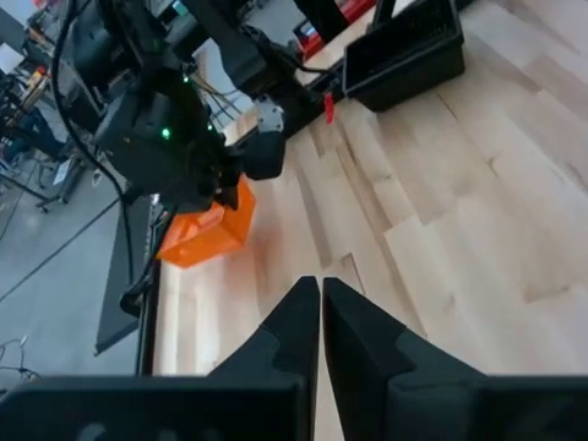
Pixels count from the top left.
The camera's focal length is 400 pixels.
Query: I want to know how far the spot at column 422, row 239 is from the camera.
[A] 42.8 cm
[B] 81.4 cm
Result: [A] 42.8 cm
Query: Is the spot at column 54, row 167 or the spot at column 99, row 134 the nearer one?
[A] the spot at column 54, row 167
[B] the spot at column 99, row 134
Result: [B] the spot at column 99, row 134
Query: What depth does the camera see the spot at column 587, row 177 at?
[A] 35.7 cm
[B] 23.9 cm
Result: [A] 35.7 cm
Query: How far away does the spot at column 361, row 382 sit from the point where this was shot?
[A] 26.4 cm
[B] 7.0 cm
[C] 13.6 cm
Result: [B] 7.0 cm
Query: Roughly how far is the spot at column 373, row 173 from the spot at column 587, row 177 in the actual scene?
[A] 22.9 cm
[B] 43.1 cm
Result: [A] 22.9 cm
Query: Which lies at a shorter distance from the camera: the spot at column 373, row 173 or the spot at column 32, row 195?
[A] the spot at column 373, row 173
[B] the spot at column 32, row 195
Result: [A] the spot at column 373, row 173
